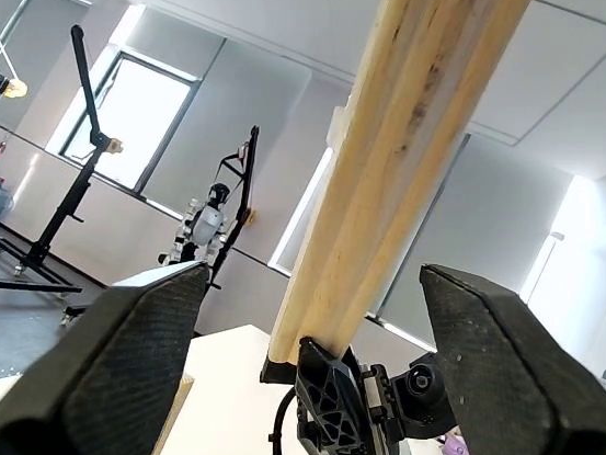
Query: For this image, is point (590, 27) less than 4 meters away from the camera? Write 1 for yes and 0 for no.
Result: 1
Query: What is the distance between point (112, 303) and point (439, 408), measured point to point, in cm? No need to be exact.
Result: 23 centimeters
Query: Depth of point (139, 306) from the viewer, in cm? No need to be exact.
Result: 7 centimeters
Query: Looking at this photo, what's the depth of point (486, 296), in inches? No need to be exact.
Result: 3 inches
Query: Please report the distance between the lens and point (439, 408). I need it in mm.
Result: 221 millimeters
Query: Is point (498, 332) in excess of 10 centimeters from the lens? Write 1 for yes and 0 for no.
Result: 0
